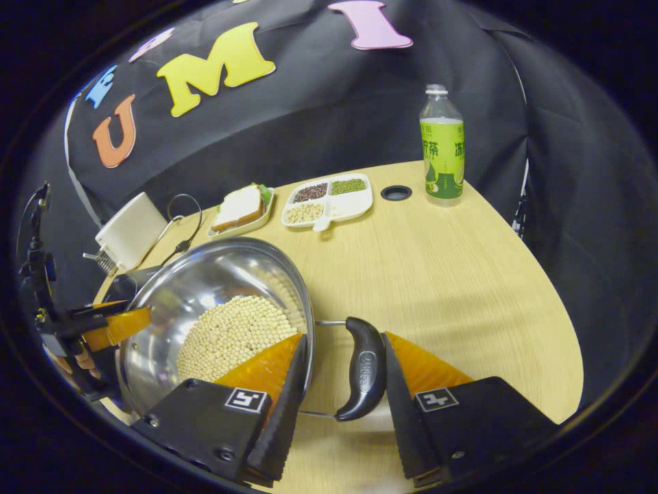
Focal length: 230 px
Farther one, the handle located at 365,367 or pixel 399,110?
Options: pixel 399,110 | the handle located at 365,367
pixel 399,110
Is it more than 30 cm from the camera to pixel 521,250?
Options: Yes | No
No
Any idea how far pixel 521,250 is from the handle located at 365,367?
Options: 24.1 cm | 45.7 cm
24.1 cm
